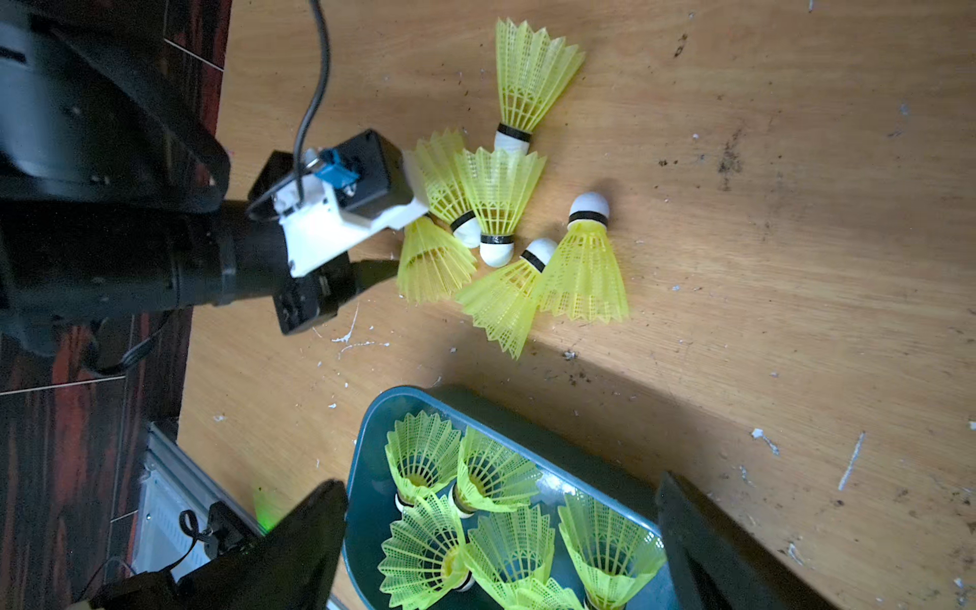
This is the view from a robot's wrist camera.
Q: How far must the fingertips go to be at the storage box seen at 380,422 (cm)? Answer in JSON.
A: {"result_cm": 19.1}
